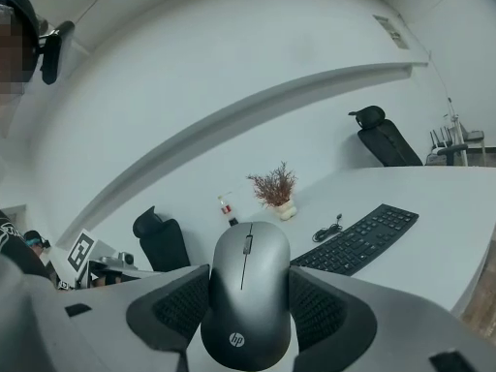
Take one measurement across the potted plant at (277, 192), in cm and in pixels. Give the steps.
Physical size ≈ 17.8 cm
Edges: (260, 201), (293, 185)
Size in the image = √((293 - 260)² + (201 - 185)²) = 37 px
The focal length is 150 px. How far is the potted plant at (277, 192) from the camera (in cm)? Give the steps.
Distance = focal length × physical size / size in the image = 150 × 17.8 / 37 = 72.2 cm
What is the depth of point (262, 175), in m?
1.028
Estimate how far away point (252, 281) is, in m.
0.087
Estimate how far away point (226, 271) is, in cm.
9.4
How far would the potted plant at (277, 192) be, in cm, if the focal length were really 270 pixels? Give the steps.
Distance = focal length × physical size / size in the image = 270 × 17.8 / 37 = 129.9 cm
